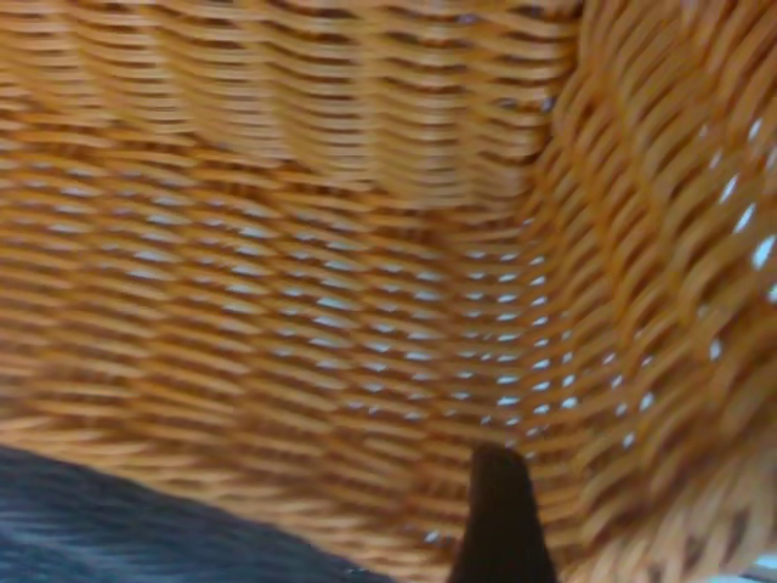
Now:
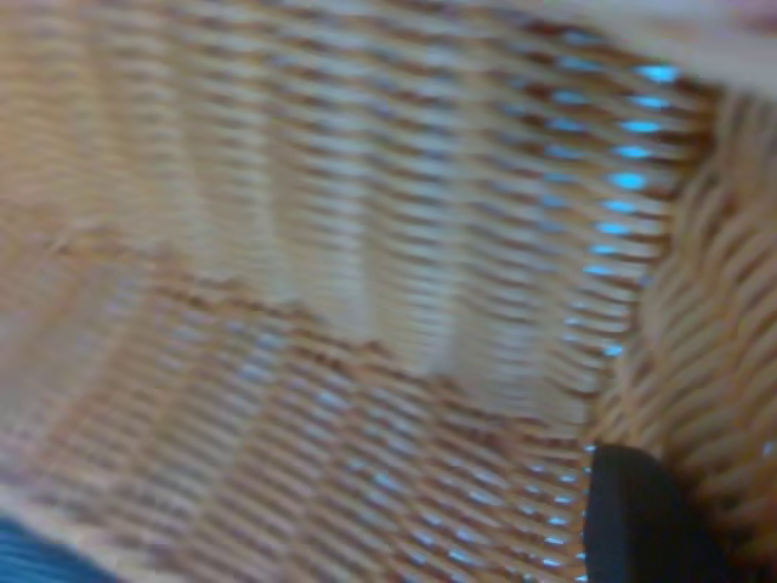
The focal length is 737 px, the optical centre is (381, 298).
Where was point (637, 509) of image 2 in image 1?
on the gripper
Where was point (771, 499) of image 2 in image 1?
on the gripper
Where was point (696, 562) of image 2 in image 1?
on the gripper
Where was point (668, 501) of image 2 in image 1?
on the gripper
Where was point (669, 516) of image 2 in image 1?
on the gripper
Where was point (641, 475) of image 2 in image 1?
on the gripper
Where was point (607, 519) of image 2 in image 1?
on the gripper
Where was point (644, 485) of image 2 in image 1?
on the gripper
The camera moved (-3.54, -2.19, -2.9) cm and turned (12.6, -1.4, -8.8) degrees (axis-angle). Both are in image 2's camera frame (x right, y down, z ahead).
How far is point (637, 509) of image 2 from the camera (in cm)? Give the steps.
Match in image 1: it moves with the camera, so can't triangulate
Depth by eye ~ 9.8 cm
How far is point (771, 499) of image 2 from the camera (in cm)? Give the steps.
Match in image 1: it moves with the camera, so can't triangulate
Depth by eye ~ 9.3 cm
